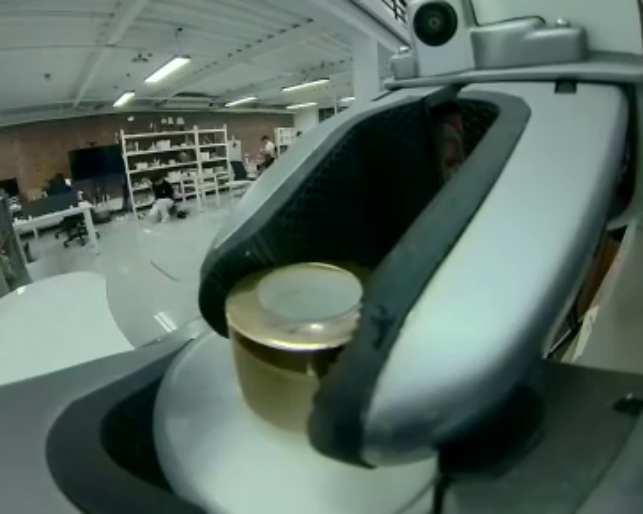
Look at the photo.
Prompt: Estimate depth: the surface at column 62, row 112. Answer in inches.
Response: 123.9 in

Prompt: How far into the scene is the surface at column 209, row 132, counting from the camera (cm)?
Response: 444.2 cm

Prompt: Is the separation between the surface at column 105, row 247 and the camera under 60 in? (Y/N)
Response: N

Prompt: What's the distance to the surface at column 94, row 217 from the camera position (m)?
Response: 4.282 m

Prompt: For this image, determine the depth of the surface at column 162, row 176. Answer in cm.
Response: 469.8 cm

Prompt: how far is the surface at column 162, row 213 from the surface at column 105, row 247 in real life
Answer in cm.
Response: 148.8 cm

